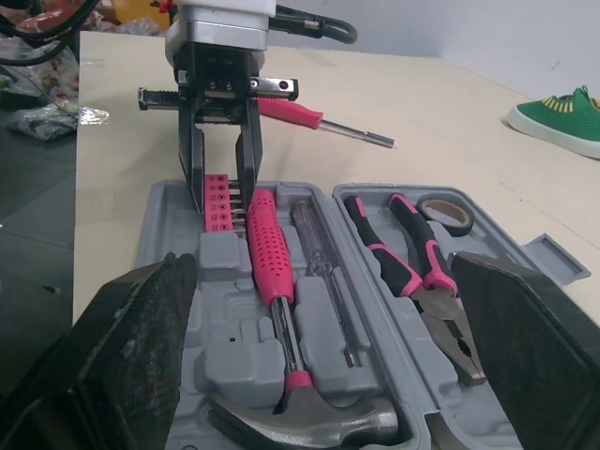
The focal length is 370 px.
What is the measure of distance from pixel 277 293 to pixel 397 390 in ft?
0.25

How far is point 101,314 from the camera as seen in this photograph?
2.47 inches

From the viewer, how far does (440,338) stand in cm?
19.4

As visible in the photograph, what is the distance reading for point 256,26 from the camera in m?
0.19

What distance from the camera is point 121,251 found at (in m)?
0.23

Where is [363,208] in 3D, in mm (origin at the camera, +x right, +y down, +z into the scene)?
(47, -11, 277)

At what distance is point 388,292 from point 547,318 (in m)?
0.15

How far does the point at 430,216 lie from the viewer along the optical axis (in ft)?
0.96

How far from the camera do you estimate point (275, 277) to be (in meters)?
0.20

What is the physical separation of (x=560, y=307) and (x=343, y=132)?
0.39 metres

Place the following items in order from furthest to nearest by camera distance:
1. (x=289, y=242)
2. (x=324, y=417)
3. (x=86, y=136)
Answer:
(x=86, y=136) > (x=289, y=242) > (x=324, y=417)

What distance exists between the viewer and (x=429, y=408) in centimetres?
15.9

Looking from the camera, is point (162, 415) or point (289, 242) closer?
point (162, 415)

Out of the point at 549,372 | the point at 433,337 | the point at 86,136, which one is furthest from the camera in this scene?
the point at 86,136

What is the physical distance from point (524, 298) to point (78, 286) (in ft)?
0.69

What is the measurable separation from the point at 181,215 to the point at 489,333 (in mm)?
210

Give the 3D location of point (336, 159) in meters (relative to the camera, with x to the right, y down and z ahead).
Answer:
(0.035, -0.064, 0.374)

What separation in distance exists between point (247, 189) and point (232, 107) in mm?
56

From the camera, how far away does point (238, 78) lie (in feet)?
0.75

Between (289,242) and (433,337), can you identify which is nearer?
(433,337)

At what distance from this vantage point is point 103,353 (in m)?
0.06

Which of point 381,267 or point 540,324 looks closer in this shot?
point 540,324

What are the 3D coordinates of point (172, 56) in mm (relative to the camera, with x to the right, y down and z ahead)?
(-80, -103, 227)
